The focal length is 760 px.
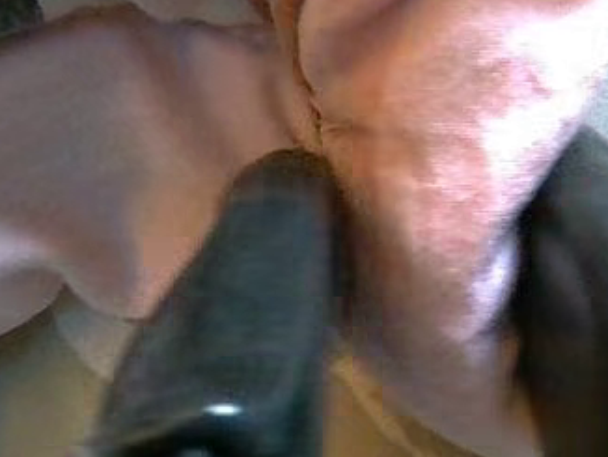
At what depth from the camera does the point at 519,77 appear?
6.6 centimetres

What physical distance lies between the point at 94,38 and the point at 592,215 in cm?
6.4

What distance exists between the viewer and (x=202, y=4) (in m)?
0.09

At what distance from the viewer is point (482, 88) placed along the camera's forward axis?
66 mm

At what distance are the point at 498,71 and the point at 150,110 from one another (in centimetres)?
5.1

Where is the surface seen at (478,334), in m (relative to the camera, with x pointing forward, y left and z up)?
(0.075, -0.018, -0.011)

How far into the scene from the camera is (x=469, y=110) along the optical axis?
66 millimetres

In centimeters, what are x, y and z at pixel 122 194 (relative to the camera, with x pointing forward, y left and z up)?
(10.6, 2.5, 0.4)

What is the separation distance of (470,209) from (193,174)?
0.151 feet

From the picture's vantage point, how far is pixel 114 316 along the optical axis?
0.12m

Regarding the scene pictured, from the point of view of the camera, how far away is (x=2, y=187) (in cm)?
10.3

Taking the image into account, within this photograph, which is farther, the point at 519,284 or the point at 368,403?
the point at 368,403

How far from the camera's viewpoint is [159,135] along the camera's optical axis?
102 millimetres

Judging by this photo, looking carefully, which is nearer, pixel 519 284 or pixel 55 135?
pixel 519 284

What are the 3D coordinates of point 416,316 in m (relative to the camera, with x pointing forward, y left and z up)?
(0.075, -0.011, -0.009)

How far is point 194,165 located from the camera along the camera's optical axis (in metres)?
0.10

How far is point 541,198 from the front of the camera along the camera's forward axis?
0.233 feet

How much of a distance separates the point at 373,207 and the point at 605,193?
0.02m

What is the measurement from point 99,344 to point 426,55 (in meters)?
0.07

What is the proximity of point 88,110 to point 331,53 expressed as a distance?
0.04 metres

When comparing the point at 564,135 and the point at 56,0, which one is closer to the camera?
the point at 564,135
